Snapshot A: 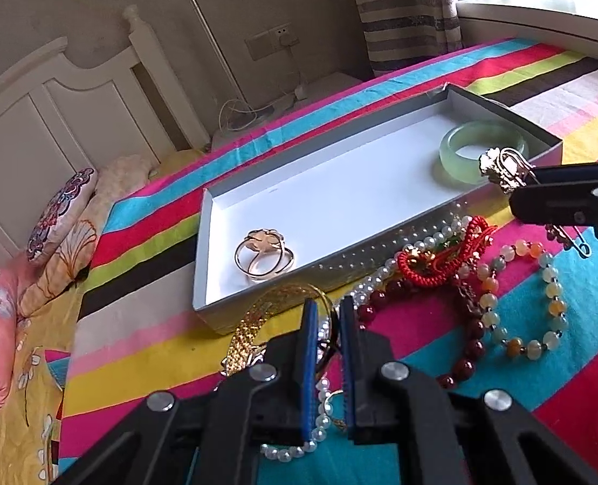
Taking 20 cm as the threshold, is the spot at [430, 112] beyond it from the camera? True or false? true
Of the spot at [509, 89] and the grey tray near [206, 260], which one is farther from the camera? the spot at [509, 89]
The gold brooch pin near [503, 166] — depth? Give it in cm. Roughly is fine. 14 cm
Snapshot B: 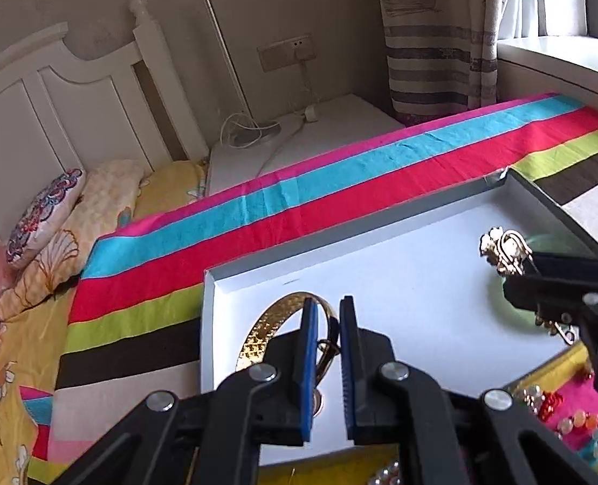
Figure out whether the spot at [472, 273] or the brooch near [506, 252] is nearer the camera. the brooch near [506, 252]
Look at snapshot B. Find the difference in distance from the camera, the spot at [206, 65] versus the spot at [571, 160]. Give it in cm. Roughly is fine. 63 cm
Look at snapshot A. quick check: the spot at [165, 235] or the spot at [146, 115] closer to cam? the spot at [165, 235]
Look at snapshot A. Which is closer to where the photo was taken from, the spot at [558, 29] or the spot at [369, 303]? the spot at [369, 303]
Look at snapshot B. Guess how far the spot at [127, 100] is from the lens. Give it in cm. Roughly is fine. 88 cm
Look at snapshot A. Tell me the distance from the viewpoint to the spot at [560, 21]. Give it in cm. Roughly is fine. 33 cm
